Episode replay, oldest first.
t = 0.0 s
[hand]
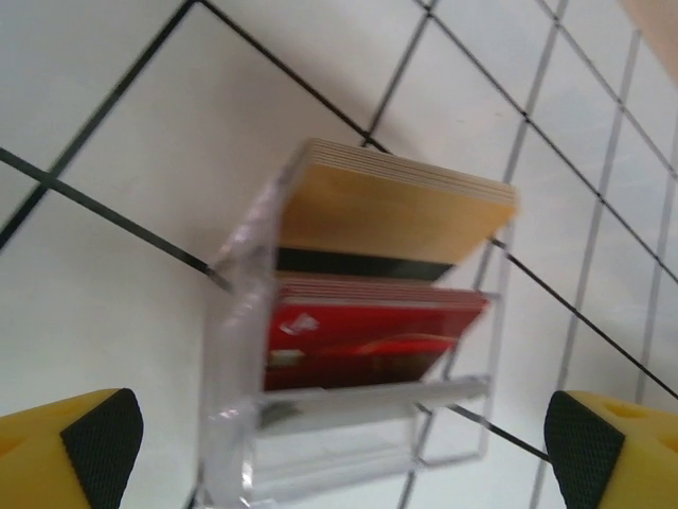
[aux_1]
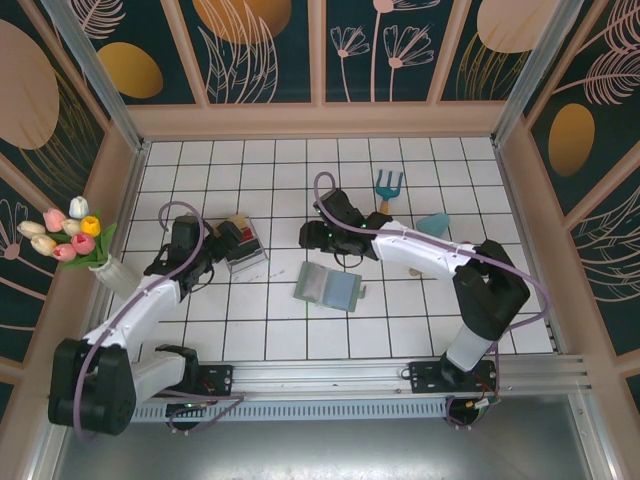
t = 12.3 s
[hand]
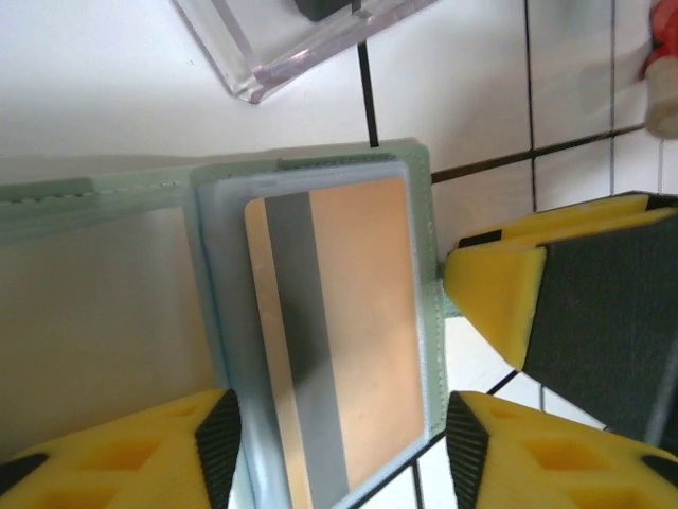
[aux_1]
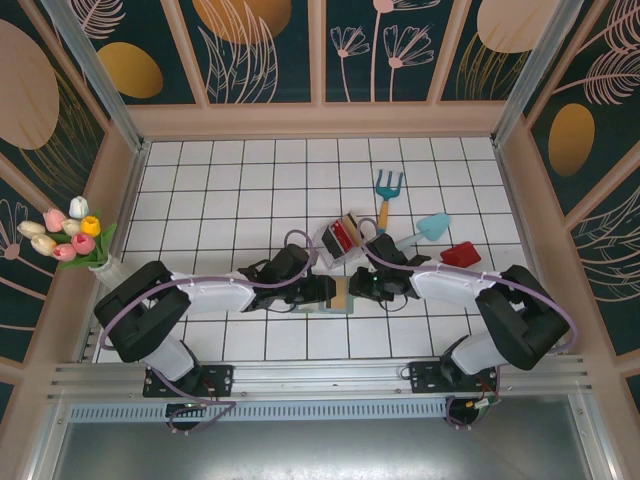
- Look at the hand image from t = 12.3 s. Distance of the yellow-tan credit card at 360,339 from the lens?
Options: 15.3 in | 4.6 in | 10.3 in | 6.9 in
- 4.6 in
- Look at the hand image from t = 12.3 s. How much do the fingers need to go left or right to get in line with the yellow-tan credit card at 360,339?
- right 0.2 in
